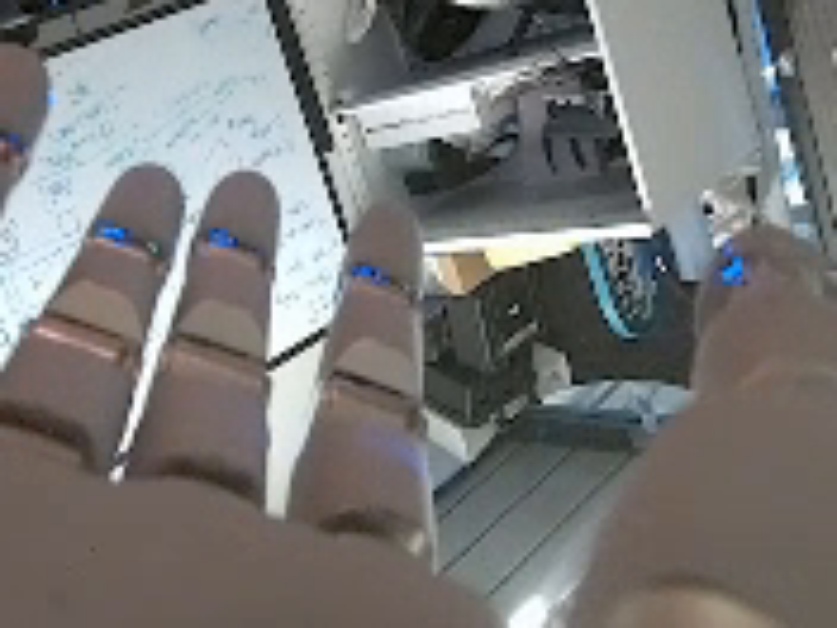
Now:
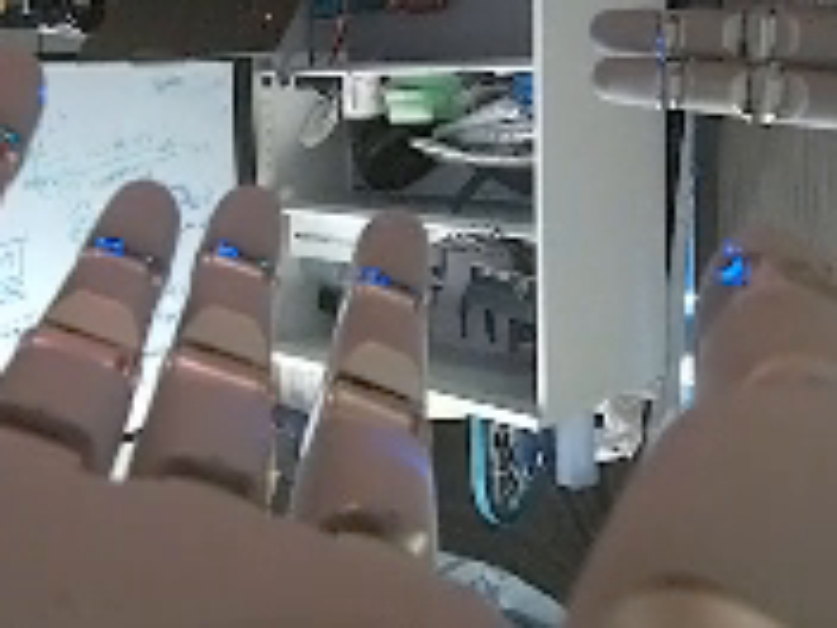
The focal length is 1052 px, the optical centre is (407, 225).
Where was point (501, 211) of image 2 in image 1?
[559, 40]
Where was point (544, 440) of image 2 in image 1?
[659, 243]
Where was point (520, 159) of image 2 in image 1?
out of view
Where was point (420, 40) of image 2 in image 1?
out of view
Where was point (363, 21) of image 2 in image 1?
out of view
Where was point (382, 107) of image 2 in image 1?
out of view
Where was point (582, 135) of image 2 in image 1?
out of view
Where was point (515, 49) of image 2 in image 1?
out of view
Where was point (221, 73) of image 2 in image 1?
out of view
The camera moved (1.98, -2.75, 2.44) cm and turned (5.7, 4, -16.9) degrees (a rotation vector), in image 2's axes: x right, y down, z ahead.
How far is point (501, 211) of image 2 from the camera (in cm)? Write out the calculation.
In image 1: (559, 40)
Lens distortion: small, but non-square pixels can throw off triangulation
Depth by eye ~ 193.5 cm
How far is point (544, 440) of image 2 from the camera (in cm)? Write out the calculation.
In image 1: (659, 243)
Lens distortion: small, but non-square pixels can throw off triangulation
Depth by eye ~ 196.9 cm
